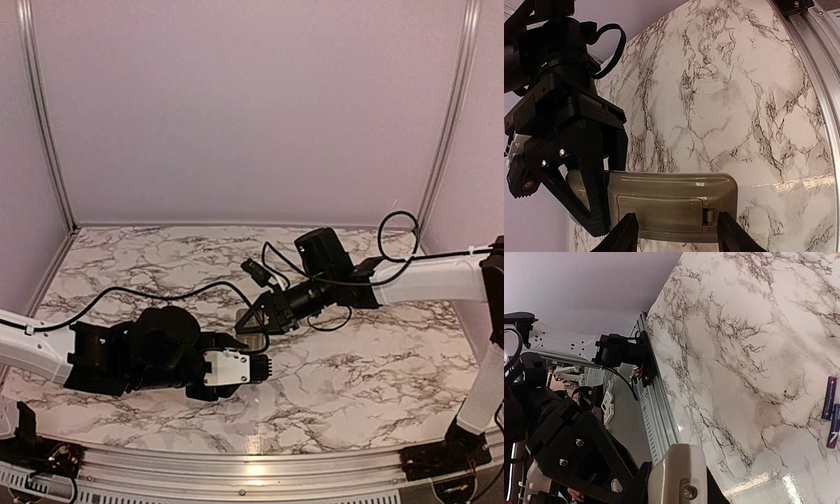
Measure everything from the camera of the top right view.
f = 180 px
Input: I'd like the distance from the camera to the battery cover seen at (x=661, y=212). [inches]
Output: ~3.9 inches
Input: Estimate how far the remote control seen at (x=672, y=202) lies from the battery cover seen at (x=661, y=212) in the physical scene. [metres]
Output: ~0.010 metres
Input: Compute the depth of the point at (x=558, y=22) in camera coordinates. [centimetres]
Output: ~12.7 centimetres
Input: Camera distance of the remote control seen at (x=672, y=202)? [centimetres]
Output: ~9.9 centimetres
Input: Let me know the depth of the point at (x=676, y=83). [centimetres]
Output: ~35.4 centimetres
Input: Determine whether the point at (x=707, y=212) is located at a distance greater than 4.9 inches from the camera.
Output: no
